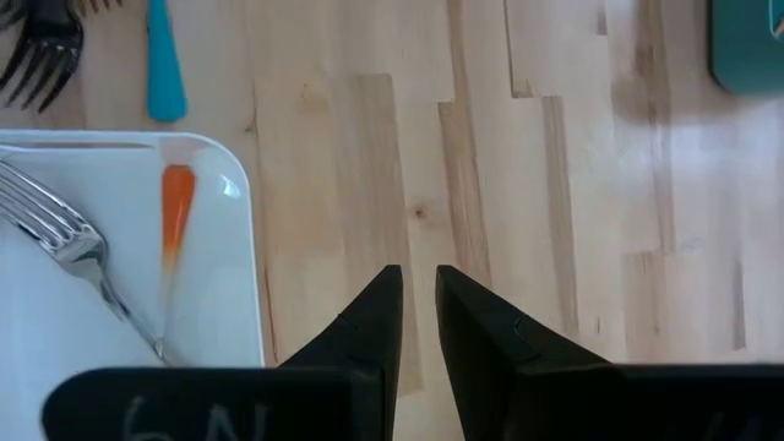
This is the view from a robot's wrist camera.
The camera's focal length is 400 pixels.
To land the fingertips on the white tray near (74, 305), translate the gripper 7.2 inches left, 2.6 inches down and 3.5 inches forward.
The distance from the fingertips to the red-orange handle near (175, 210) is 7.1 inches.
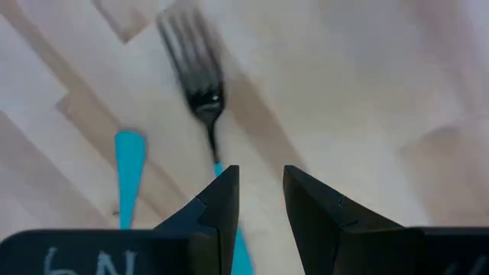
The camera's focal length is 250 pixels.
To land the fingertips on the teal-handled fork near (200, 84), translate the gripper 1.3 inches left, 1.4 inches up and 1.5 inches forward.
